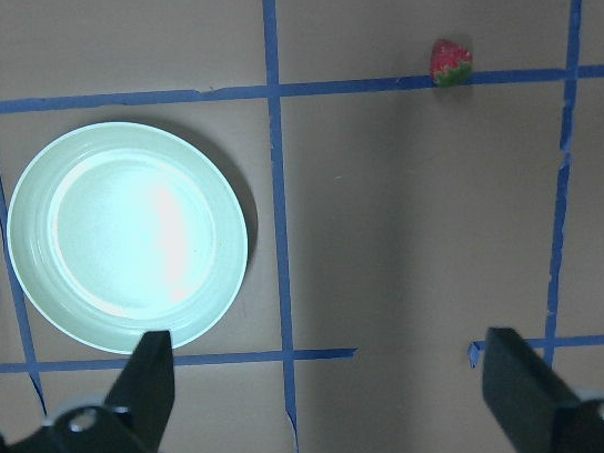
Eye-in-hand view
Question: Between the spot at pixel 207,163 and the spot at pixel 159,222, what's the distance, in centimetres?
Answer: 7.3 cm.

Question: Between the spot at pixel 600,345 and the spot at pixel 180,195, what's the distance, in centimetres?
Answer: 40.2 cm.

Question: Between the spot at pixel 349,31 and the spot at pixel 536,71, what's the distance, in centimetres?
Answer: 15.3 cm.

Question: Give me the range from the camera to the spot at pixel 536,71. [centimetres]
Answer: 41.6 cm.

